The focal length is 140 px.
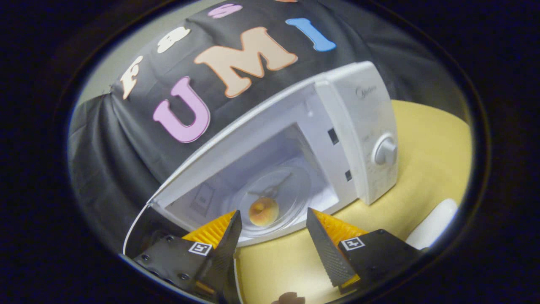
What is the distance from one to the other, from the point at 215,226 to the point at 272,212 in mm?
175

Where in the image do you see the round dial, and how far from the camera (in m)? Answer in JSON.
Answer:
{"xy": [385, 151], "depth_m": 0.125}

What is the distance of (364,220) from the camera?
0.588 ft

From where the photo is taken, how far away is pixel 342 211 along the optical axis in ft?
0.746

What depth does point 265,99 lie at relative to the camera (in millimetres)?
528

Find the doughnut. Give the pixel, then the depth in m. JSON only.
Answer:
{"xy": [263, 211], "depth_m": 0.252}

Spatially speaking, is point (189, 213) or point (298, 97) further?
point (189, 213)

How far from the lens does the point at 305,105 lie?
0.131 metres

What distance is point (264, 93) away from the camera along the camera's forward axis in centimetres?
51.6

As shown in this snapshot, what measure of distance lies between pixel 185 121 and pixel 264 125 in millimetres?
562

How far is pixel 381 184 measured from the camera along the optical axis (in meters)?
0.160

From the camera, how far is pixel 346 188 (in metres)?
0.193

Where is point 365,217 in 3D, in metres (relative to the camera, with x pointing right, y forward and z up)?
(0.180, 0.182, -0.135)

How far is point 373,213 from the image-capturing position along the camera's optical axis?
17.7cm

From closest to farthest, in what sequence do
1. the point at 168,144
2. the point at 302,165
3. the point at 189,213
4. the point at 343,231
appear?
the point at 343,231, the point at 189,213, the point at 302,165, the point at 168,144

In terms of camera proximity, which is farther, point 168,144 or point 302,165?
point 168,144

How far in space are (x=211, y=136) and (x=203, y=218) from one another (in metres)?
0.438

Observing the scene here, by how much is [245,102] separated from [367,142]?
51.3cm

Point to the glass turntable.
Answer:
(278,192)

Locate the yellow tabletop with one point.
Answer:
(425, 143)

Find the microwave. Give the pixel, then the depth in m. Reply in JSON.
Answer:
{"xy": [358, 127], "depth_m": 0.116}

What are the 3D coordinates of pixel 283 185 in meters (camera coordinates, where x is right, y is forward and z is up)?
(0.032, 0.322, -0.087)
